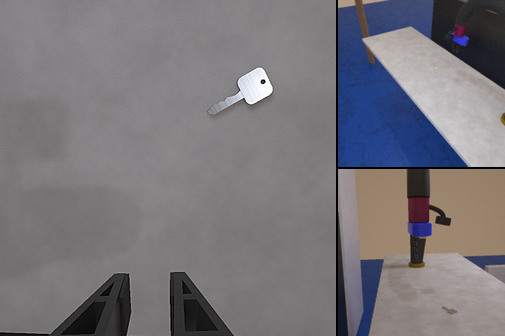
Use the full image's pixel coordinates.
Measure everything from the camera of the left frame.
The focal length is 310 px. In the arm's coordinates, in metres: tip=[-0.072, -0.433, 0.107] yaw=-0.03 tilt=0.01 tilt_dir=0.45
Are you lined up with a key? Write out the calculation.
Key: pixel (247, 90)
Where the gripper would land: (161, 190)
Offset right in the picture ~ 0.070 m
Offset up in the picture ~ 0.081 m
Picture right, in the arm's axes = (cos(yaw), sin(yaw)) = (cos(-0.03), sin(-0.03)) = (1.000, -0.030)
Picture up, in the arm's axes = (-sin(yaw), cos(yaw)) = (0.030, 1.000)
Move = offset right * picture right + offset up * picture up = 0.070 * (1.000, -0.030) + 0.081 * (0.030, 1.000) = (0.072, 0.079) m
Goal = tip + move = (-0.072, -0.433) + (0.072, 0.079) = (0.000, -0.354) m
Length of the move = sqrt(0.072**2 + 0.079**2) = 0.107 m
Lined up (within 0.02 m)? 0.107 >= 0.02, so no
